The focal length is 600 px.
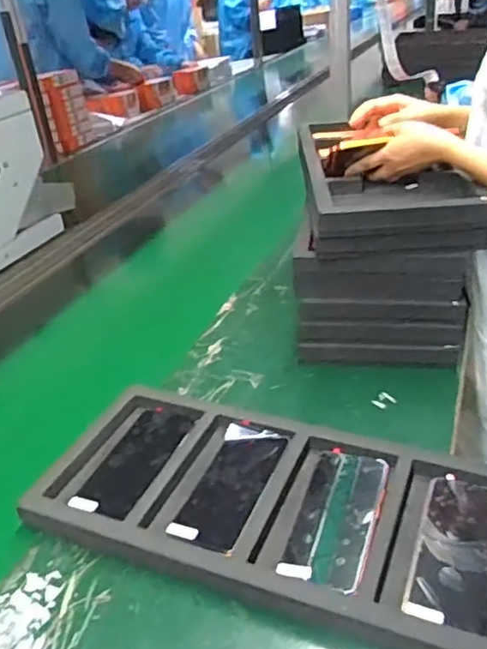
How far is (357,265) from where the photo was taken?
80.3cm

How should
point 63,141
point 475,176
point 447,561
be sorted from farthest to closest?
point 63,141
point 475,176
point 447,561

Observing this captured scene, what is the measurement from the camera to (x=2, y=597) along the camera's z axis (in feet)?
1.850

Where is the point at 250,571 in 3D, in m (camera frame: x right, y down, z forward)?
(0.007, 0.223, 0.538)

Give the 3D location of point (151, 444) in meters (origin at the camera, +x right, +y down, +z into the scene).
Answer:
(-0.109, 0.142, 0.714)

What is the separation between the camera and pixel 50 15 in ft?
7.825

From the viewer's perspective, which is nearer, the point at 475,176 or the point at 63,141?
the point at 475,176

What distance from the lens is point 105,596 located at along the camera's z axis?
0.558 metres

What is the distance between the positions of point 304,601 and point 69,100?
2.043 m

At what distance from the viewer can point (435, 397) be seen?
0.764 m

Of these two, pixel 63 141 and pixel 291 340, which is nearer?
pixel 291 340

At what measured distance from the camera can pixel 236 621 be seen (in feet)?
1.730

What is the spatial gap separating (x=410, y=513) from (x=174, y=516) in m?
0.237

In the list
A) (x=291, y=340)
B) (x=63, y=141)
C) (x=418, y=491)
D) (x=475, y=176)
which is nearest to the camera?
(x=418, y=491)

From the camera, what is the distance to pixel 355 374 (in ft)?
2.736

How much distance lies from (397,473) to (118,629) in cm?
31.0

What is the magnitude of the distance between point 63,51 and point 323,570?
249.2 centimetres

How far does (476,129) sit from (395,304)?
33.0cm

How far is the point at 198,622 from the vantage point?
1.738 ft

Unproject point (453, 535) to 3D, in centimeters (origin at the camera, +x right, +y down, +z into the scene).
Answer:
(19.7, 19.9, 55.7)

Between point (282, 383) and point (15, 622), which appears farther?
point (282, 383)

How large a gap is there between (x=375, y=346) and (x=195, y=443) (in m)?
0.300

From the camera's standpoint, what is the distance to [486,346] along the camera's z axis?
0.941 metres
